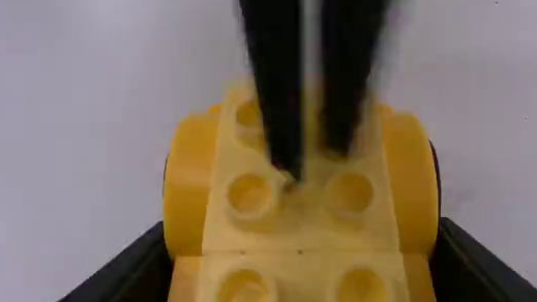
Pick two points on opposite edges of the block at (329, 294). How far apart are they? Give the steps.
Actual span ≈ 3.2 cm
Edges: (197, 294), (407, 294)
Apparent span = 407 - 197 = 210 px
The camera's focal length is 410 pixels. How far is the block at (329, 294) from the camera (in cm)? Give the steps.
Depth = focal length · actual span / apparent span = 410 · 3.2 / 210 = 6.2 cm
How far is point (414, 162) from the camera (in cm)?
8.3
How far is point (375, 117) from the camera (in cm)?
8.3
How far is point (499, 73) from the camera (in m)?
0.145
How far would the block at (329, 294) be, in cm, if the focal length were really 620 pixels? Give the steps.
Depth = focal length · actual span / apparent span = 620 · 3.2 / 210 = 9.4 cm
